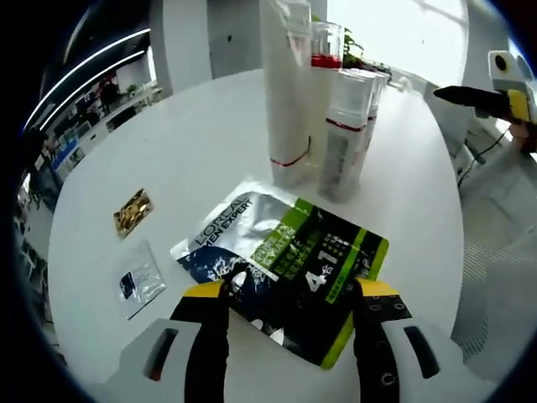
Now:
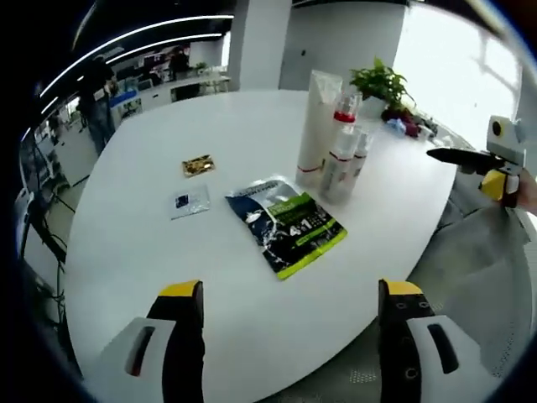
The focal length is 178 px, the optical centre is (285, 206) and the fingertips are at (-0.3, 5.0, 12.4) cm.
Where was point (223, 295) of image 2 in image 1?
out of view
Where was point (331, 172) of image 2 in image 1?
[340, 155]
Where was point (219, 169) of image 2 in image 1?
[158, 206]
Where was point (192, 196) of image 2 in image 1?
[135, 271]
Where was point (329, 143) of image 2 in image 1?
[318, 107]
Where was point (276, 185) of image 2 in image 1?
[249, 203]
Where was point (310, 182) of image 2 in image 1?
[301, 177]
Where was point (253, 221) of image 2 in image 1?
[238, 290]
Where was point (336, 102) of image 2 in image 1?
[310, 40]
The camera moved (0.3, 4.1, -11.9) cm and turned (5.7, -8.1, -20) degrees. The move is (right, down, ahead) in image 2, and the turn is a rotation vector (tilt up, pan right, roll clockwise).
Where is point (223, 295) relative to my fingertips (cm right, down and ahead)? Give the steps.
Same point in image 1: out of view, so can't triangulate
Depth ≈ 16.5 cm
Right of the camera ≈ -6.6 cm
Down from the camera ≈ 9.4 cm
Offset = (right, down, depth) − fingertips = (-6.6, 9.4, 16.5) − (-0.3, 5.0, 12.4) = (-6.3, 4.4, 4.1) cm
Is that point where the fingertips would close? no
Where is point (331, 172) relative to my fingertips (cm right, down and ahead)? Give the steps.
Same point in image 1: (340, 155)
Lens distortion: small
Without the rotation = (340, 155) rotated by (-5.7, 8.1, 20) degrees = (379, 198)
Parallax in x = 379 − 331 = 48 px
Pixels from centre = 379 − 285 = 94 px
Depth = (focal length × move right − pixels from centre × move ahead) ÷ parallax = (178 × 0.3 − 94 × (-11.9)) ÷ 48 = (53.4 − (-1118.6)) ÷ 48 = 1172 ÷ 48 = 24.4 cm
Right of the camera ≈ 6.6 cm
Down from the camera ≈ -4.9 cm
Offset = (right, down, depth) − fingertips = (6.6, -4.9, 24.4) − (-0.3, 5.0, 12.4) = (6.9, -9.9, 12.0) cm
Is that point where the fingertips would close? no
